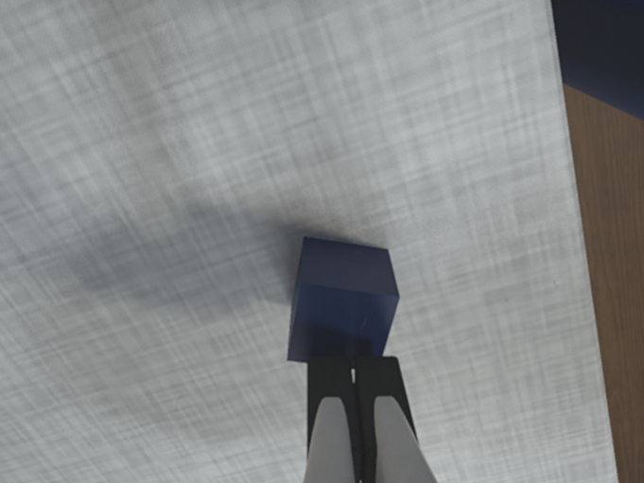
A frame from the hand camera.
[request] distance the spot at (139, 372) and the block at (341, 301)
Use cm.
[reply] 8.3 cm
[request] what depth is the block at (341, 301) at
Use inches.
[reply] 5.1 in
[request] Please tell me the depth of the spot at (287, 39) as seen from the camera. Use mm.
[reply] 123 mm
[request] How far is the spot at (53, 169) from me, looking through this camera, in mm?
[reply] 138 mm
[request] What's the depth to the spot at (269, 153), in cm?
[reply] 13.6 cm
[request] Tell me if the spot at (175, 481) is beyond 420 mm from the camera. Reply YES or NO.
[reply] NO
